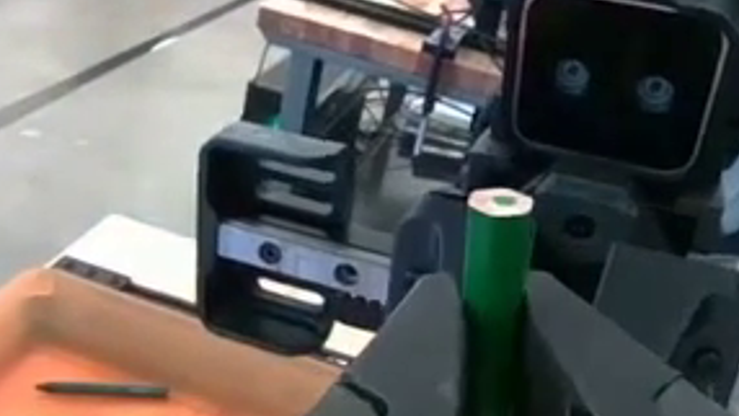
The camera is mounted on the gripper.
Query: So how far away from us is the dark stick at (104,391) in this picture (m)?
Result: 0.603 metres
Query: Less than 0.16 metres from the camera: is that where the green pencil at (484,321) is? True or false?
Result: true
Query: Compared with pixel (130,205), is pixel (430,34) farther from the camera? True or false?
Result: false
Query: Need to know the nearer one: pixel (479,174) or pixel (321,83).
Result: pixel (479,174)
